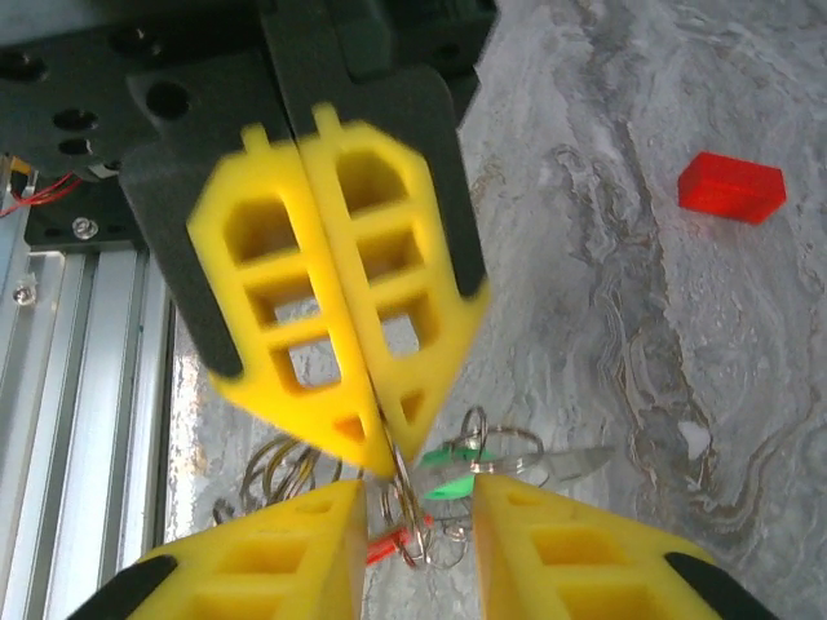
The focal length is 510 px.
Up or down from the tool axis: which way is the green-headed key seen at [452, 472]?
Down
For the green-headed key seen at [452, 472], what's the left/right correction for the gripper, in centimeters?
Right by 1.9 centimeters
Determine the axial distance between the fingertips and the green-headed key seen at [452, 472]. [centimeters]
Around 13.0 centimeters
